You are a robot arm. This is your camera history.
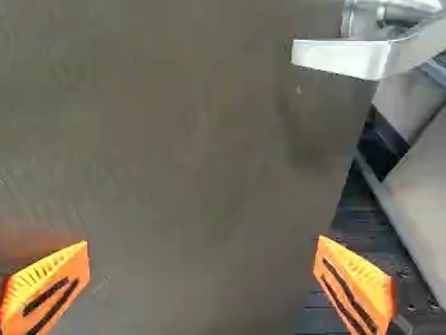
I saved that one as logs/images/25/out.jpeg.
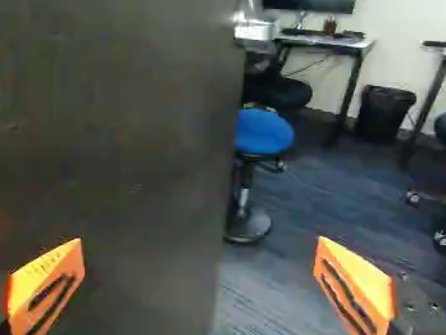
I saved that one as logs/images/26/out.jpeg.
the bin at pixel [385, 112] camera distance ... 98.8 inches
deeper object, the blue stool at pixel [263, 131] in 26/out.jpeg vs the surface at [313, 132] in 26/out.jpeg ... the surface at [313, 132] in 26/out.jpeg
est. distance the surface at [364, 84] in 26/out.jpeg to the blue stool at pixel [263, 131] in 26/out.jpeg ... 74.1 inches
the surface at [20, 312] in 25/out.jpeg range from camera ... 4.5 inches
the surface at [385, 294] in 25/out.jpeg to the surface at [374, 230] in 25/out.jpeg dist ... 51.7 inches
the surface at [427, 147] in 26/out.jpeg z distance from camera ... 103.5 inches
